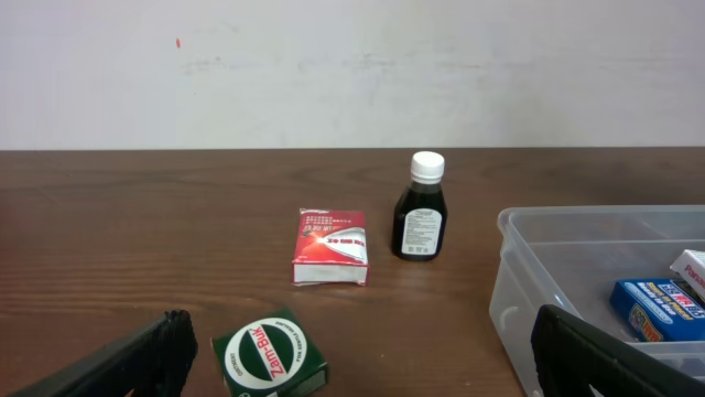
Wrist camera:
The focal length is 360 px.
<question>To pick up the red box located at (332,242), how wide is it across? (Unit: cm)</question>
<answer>6.6 centimetres.</answer>
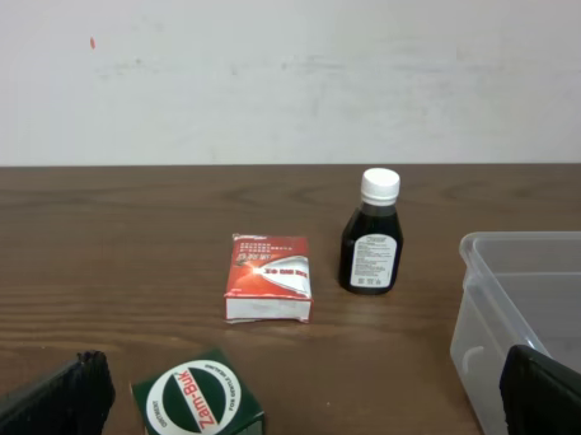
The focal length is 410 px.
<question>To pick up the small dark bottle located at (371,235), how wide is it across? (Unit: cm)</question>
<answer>4.8 centimetres.</answer>
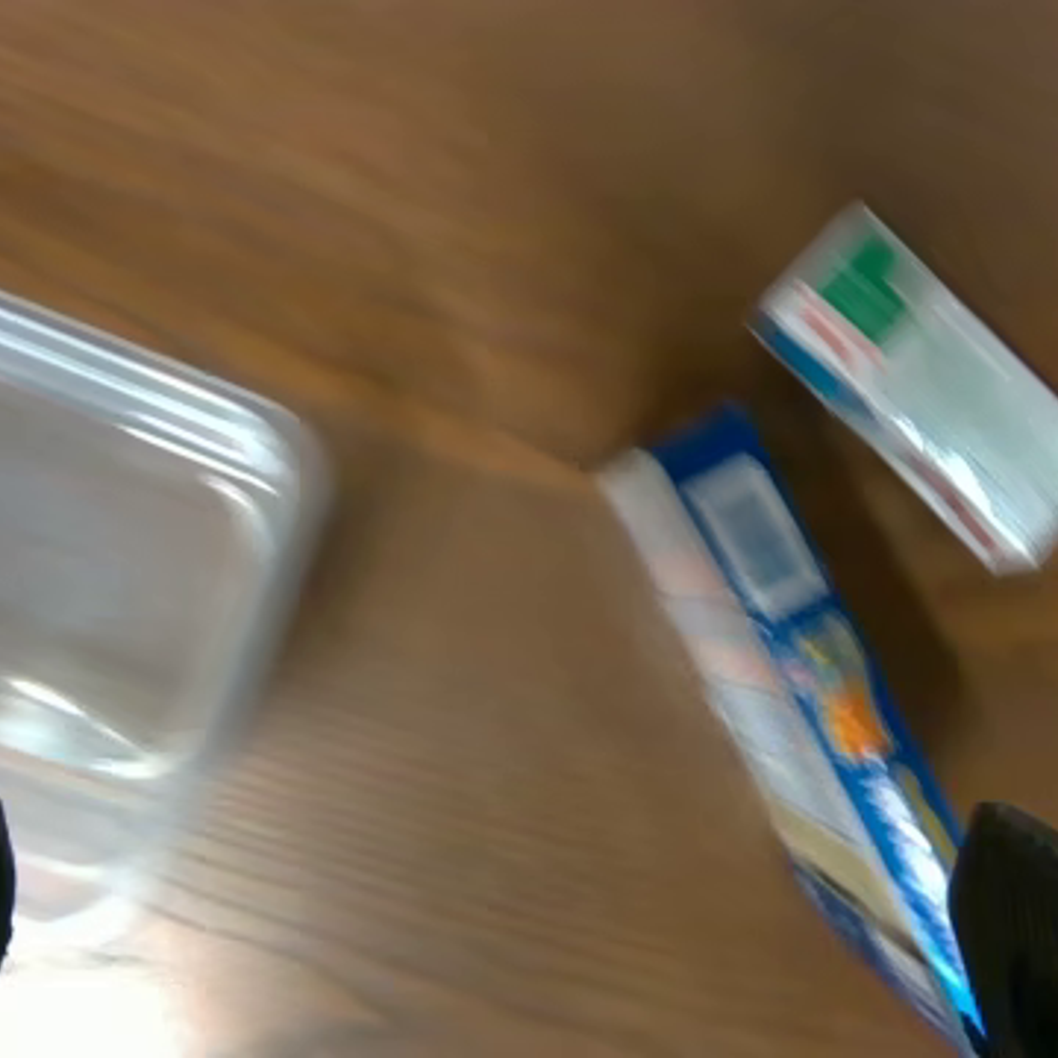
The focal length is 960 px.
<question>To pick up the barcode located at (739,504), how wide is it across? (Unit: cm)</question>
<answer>1.9 centimetres.</answer>
